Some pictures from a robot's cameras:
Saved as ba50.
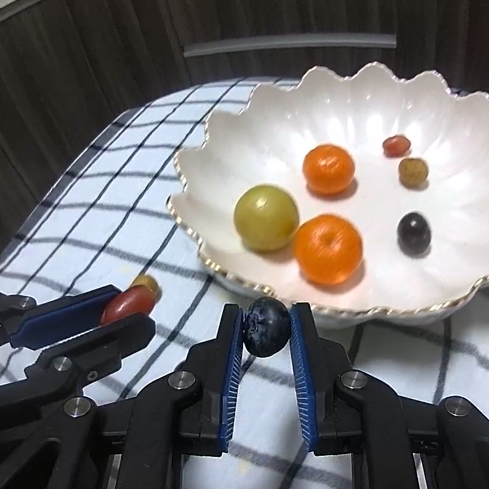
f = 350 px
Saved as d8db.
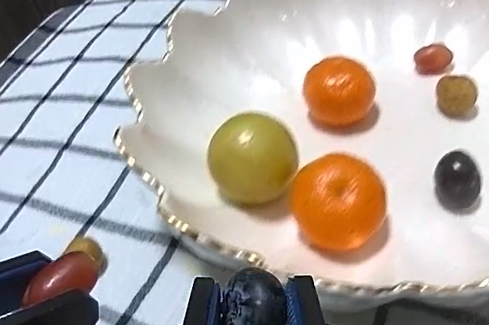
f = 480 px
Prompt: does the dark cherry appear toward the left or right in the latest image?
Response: Right

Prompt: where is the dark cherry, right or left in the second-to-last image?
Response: Right

